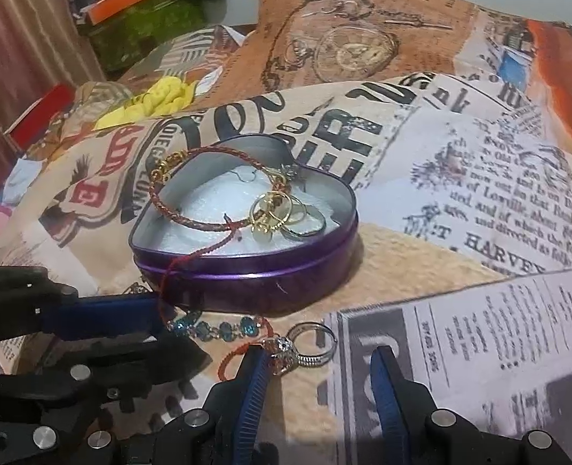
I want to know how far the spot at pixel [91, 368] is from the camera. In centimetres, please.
8.8
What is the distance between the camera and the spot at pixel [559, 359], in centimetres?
9.7
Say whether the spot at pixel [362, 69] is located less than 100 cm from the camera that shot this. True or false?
True
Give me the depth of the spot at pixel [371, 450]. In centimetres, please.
9.3
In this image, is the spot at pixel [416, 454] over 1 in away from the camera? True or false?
True
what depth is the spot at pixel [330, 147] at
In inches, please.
8.4
